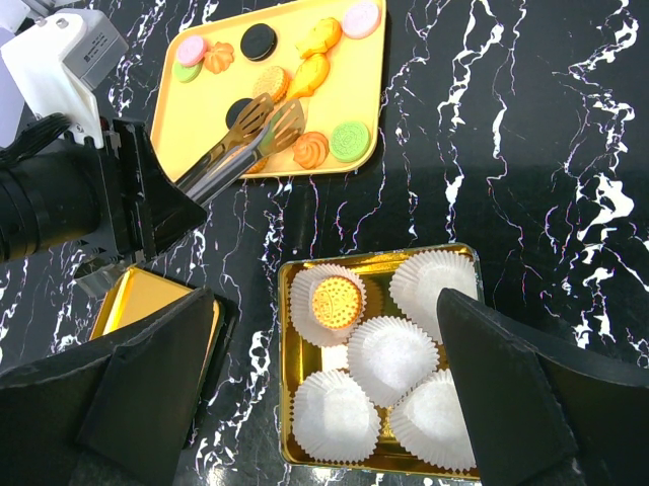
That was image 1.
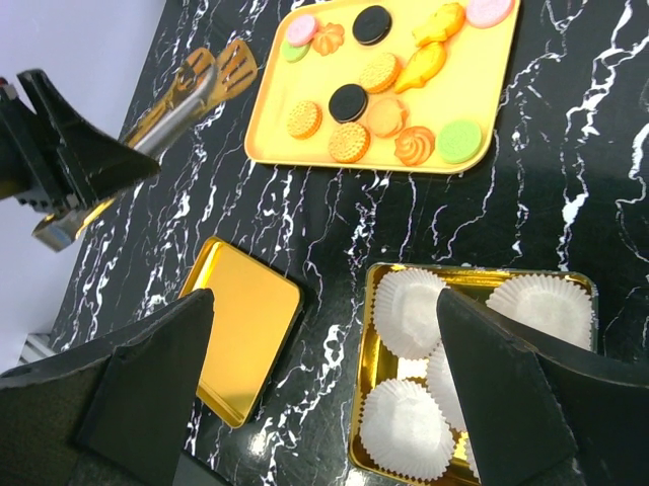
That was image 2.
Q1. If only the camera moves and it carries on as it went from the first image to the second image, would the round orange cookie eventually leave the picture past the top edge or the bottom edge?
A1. The top edge

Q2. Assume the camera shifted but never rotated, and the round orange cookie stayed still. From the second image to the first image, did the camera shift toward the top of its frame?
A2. Yes

